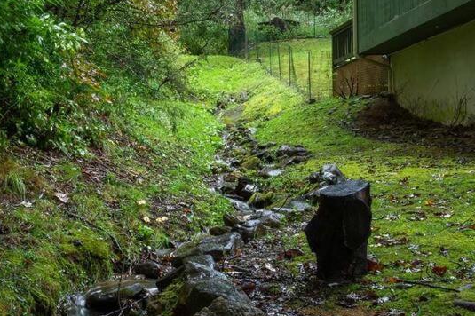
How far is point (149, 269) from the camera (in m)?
6.980
